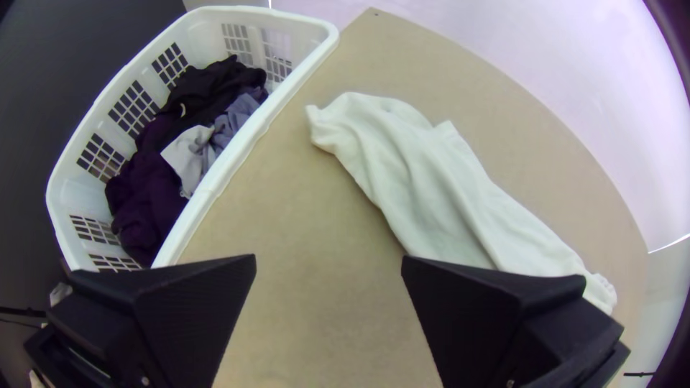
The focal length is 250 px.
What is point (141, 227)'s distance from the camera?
34.3cm

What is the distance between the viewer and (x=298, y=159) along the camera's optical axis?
0.271 m

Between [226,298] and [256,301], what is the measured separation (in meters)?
0.162

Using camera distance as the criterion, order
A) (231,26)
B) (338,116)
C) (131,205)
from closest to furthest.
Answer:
(338,116)
(131,205)
(231,26)

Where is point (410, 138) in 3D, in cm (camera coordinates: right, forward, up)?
(8.1, 23.0, 6.0)

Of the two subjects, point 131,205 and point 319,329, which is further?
point 131,205

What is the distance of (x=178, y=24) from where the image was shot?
0.386 metres

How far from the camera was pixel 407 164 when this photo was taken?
0.226 meters

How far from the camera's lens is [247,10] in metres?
0.367

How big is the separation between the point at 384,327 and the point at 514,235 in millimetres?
177

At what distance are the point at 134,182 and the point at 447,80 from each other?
1.915 feet

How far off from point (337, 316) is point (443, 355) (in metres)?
0.167

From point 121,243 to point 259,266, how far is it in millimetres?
351

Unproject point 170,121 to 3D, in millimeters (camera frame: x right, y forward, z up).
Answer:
(-301, 391, 149)

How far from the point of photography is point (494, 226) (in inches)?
8.60

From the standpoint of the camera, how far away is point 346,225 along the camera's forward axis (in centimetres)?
25.0

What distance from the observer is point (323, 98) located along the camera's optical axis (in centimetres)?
30.0

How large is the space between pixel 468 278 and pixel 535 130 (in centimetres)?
43.7

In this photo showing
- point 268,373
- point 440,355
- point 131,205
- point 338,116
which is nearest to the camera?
point 440,355

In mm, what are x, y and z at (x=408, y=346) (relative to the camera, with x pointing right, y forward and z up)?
(83, 212, -152)

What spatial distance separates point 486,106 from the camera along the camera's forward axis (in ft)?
1.034

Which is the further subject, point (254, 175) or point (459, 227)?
point (254, 175)

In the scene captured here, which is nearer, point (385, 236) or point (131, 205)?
point (385, 236)
